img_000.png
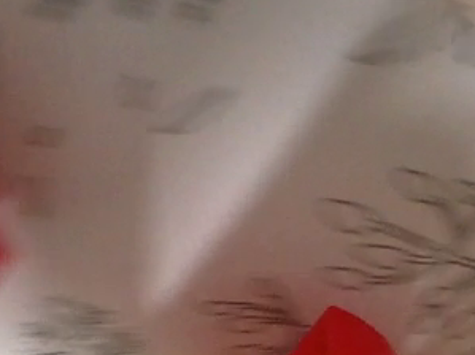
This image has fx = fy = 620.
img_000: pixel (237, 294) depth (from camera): 81 mm
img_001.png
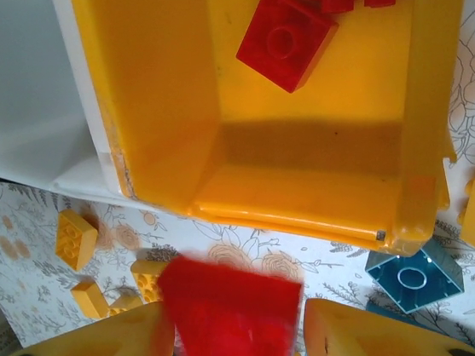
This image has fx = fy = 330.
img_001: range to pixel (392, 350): 70 mm
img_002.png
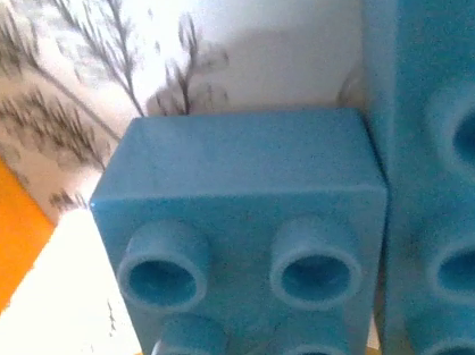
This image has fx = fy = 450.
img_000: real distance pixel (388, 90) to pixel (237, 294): 34 mm
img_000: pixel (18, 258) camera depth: 83 mm
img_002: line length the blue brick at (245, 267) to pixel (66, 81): 36 mm
